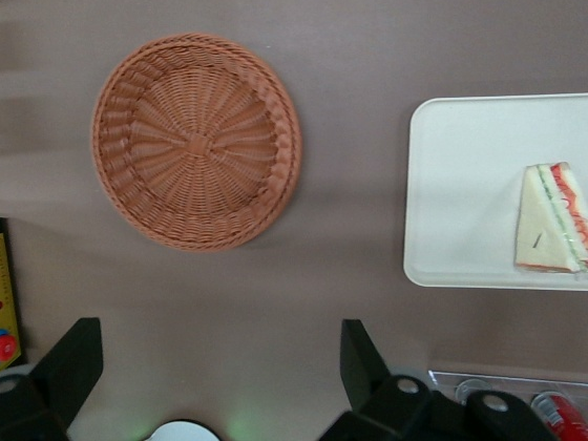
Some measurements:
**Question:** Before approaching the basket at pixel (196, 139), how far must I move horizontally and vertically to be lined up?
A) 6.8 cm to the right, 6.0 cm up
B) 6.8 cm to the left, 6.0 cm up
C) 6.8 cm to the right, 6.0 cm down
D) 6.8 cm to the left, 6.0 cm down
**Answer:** B

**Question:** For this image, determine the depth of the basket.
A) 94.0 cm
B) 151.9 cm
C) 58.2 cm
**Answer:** C

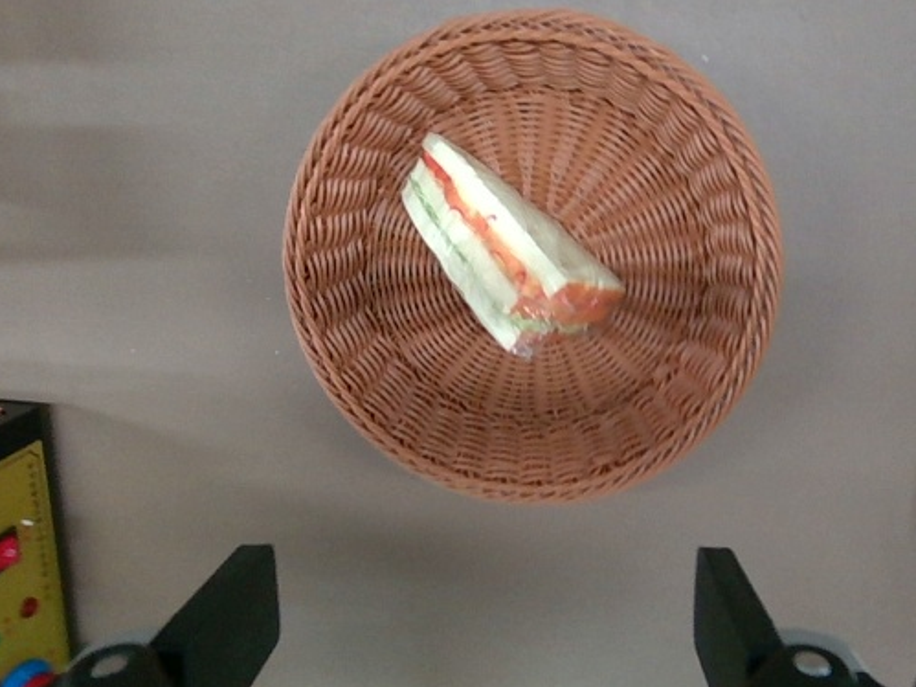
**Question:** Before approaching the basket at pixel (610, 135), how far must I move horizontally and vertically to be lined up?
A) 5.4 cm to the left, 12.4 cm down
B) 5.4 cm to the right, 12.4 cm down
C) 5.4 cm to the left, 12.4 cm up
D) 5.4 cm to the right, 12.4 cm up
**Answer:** D

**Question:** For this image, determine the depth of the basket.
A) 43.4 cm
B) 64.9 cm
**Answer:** A

